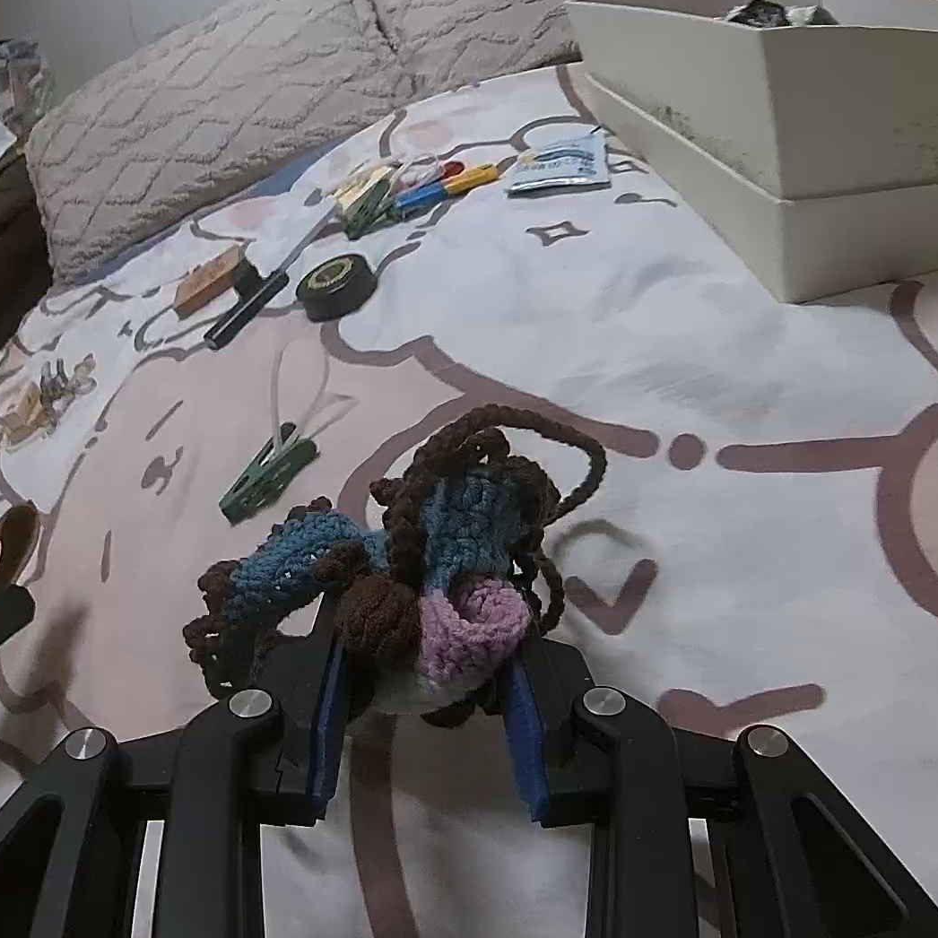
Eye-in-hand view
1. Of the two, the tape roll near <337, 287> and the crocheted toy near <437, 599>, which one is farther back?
the tape roll
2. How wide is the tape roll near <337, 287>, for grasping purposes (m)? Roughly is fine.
approximately 0.05 m
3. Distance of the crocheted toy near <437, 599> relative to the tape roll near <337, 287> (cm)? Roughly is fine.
approximately 25 cm
